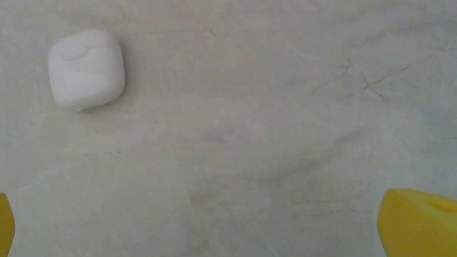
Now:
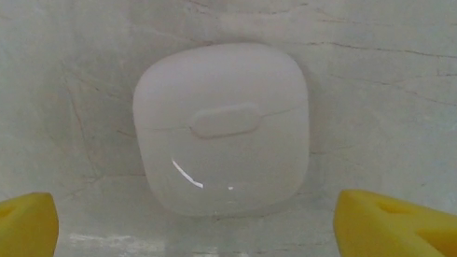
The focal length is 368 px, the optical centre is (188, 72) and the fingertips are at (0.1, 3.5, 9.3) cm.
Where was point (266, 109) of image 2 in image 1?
[89, 45]
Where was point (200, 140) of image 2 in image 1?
[65, 61]
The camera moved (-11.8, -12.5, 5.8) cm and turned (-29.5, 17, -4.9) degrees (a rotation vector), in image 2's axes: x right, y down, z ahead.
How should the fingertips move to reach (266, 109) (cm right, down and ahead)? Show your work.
Match in image 1: (89, 45)
Lens distortion: small
Corrected for the turn = (89, 45) rotated by (29.5, -17, 4.9) degrees = (-72, -218)
Disparity in x = -72 - 266 = -338 px
Pixels from centre = -72 - 188 = -260 px
Depth = (focal length · move right - pixels from centre · move ahead) / disparity = (368 · (-11.8) - (-260) · 5.8) / (-338) = (-4342.4 - (-1508)) / (-338) = -2834.4 / (-338) = 8.4 cm
Right of the camera = (x - centre x) · depth / focal length = (266 - 188) · 8.4 / 368 = 1.8 cm
Down from the camera = (y - centre y) · depth / focal length = (109 - 72) · 8.4 / 368 = 0.8 cm
From the fingertips = (right, down, depth) - fingertips = (1.8, 0.8, 8.4) - (0.1, 3.5, 9.3) = (1.7, -2.7, -0.9) cm
Between the fingers? no
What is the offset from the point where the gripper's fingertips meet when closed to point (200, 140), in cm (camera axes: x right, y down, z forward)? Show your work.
Match in image 1: (65, 61)
Lens distortion: small
Corrected for the turn = (65, 61) rotated by (29.5, -17, 4.9) degrees = (-107, -198)
Disparity in y = -198 - 140 = -338 px
Pixels from centre = -198 - 72 = -270 px
Depth = (focal length · move down - pixels from centre · move ahead) / disparity = (368 · (-12.5) - (-270) · 5.8) / (-338) = (-4600 - (-1566)) / (-338) = -3034 / (-338) = 9.0 cm
Right of the camera = (x - centre x) · depth / focal length = (200 - 188) · 9.0 / 368 = 0.3 cm
Down from the camera = (y - centre y) · depth / focal length = (140 - 72) · 9.0 / 368 = 1.7 cm
From the fingertips = (right, down, depth) - fingertips = (0.3, 1.7, 9.0) - (0.1, 3.5, 9.3) = (0.2, -1.8, -0.3) cm
Between the fingers? maybe
